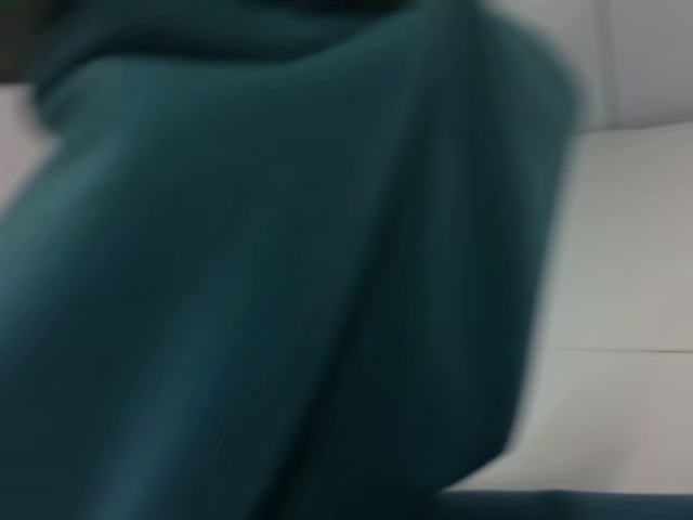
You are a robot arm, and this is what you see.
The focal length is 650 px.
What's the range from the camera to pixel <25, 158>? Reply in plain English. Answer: The z-distance from the camera to pixel <25, 158> is 68.5 centimeters.
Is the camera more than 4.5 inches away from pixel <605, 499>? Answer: Yes.
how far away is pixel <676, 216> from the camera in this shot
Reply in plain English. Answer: The distance from the camera to pixel <676, 216> is 56.8 centimeters.
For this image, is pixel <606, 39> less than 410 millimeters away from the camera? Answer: No.
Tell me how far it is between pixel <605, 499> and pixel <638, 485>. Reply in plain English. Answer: A string stretched from pixel <605, 499> to pixel <638, 485> would measure 1.8 centimeters.
